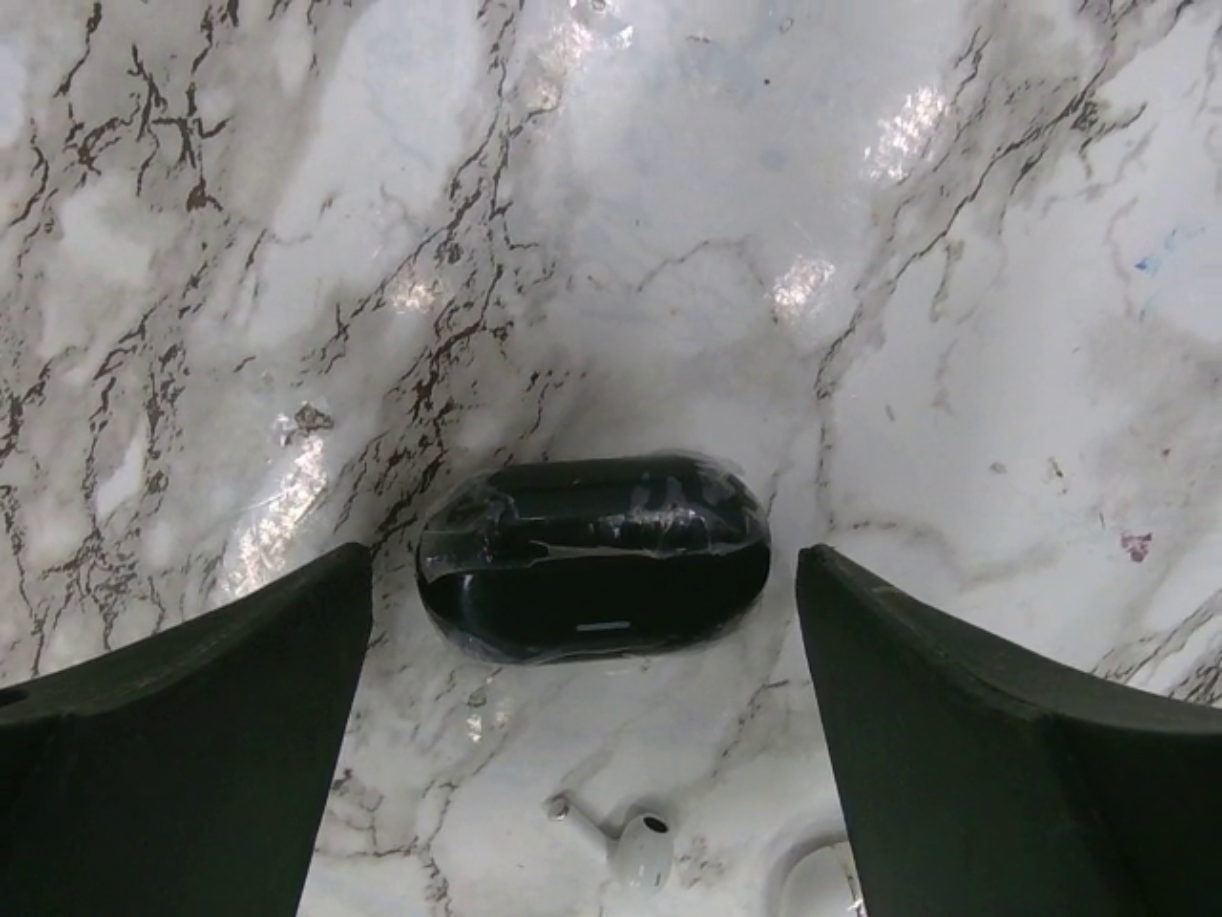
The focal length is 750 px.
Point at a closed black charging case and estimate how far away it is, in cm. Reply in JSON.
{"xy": [596, 556], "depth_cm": 13.1}
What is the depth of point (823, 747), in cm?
18.0
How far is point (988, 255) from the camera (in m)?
0.148
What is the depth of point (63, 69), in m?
0.122
